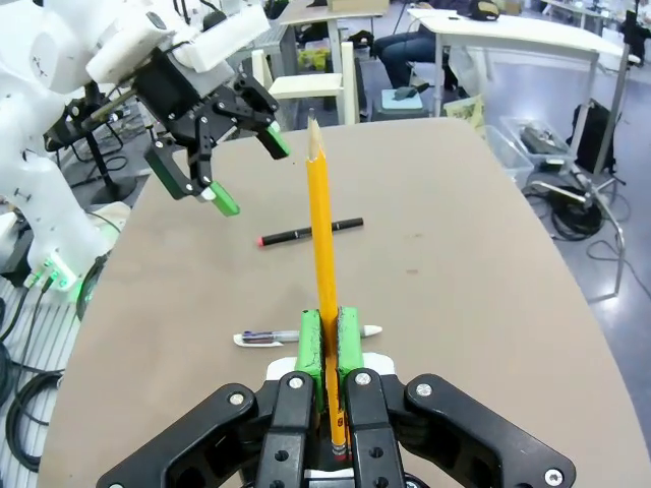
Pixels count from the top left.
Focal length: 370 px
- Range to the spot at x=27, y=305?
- 57.6 centimeters
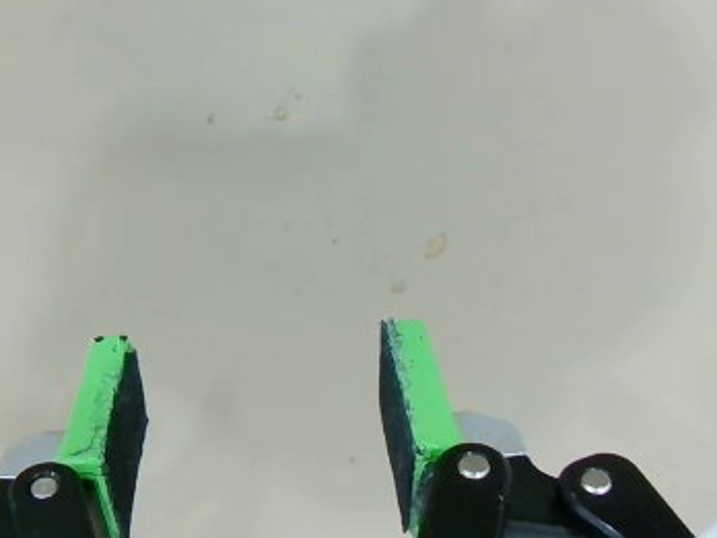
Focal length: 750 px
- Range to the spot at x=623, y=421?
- 33.4 centimeters
